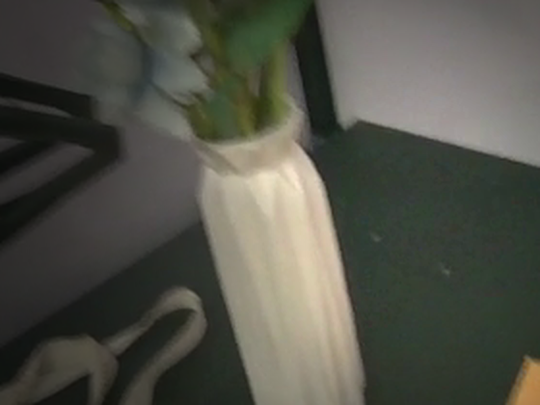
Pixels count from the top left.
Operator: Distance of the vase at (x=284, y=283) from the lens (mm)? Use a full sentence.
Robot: The z-distance from the camera to the vase at (x=284, y=283) is 478 millimetres.
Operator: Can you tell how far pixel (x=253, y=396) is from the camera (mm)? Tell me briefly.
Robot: The distance between the lens and pixel (x=253, y=396) is 567 millimetres.
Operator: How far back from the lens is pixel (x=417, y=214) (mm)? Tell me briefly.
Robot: The range from the camera to pixel (x=417, y=214) is 756 millimetres.
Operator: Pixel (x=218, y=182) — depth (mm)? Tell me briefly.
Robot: In camera coordinates, pixel (x=218, y=182) has a depth of 458 millimetres.
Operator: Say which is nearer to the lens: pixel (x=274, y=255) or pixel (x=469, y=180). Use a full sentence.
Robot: From the camera's viewpoint, the closer of pixel (x=274, y=255) and pixel (x=469, y=180) is pixel (x=274, y=255).
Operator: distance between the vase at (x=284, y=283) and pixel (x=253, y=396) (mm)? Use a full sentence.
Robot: A string stretched from the vase at (x=284, y=283) to pixel (x=253, y=396) would measure 132 millimetres.
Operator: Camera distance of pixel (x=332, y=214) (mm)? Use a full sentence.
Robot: As far as I can tell, pixel (x=332, y=214) is 787 millimetres from the camera.
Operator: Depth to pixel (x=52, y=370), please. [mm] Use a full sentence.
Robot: The distance between the camera and pixel (x=52, y=370) comes out to 657 millimetres.
